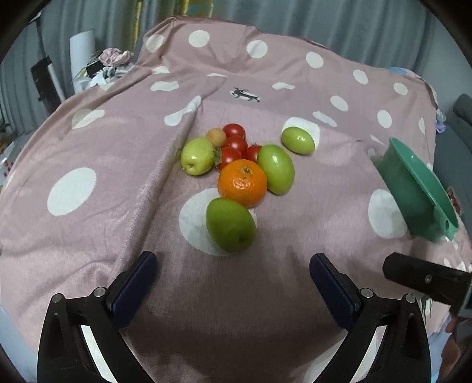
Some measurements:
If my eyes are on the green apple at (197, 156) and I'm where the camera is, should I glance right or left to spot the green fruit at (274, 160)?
right
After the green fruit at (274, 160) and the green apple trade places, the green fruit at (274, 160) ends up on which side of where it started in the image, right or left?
left
